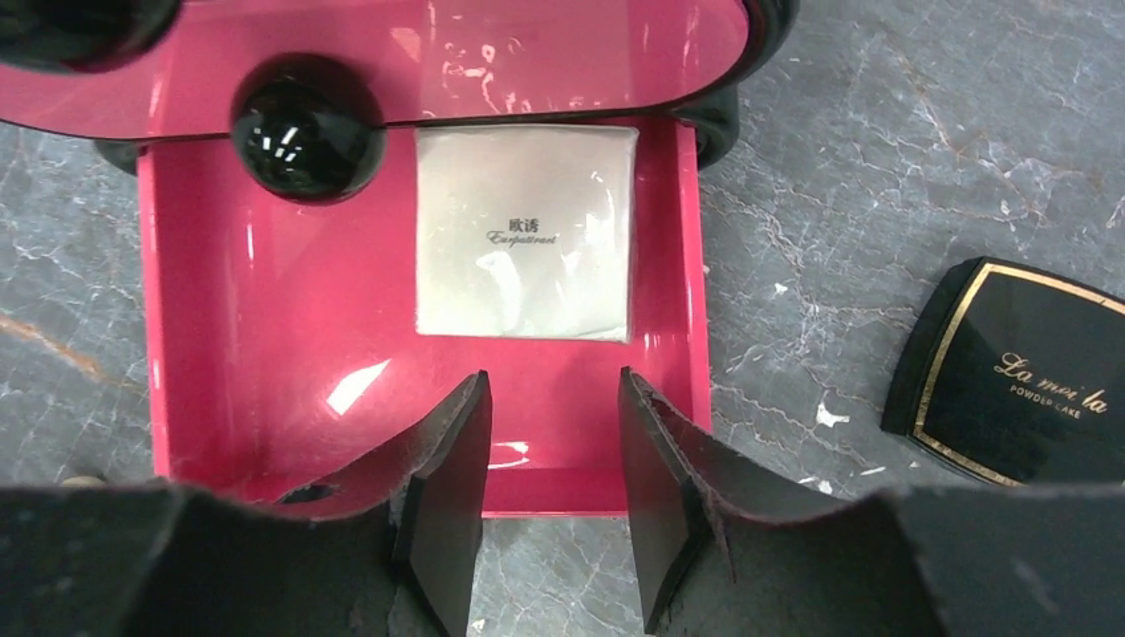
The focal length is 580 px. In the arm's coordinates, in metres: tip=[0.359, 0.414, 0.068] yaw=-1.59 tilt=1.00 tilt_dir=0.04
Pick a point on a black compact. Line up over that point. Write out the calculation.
Black compact: pixel (1006, 398)
Spot straight below the gripper: (569, 384)
Offset right in the image ≈ 0.132 m
Offset up in the image ≈ -0.004 m
Image right, in the arm's axes = (cos(yaw), sin(yaw)) = (cos(-1.59), sin(-1.59)) = (-0.019, -1.000)
Image up, in the arm's axes = (-sin(yaw), cos(yaw)) = (1.000, -0.019)
Move = offset right × image right + offset up × image up = 0.132 × (-0.019, -1.000) + (-0.004) × (1.000, -0.019) = (-0.007, -0.132) m
New position = tip + move = (0.359, 0.414) + (-0.007, -0.132) = (0.352, 0.282) m
Length of the move = √((-0.007)² + (-0.132)²) = 0.132 m
Lined up already (within 0.02 m)? 0.132 ≥ 0.02, so no
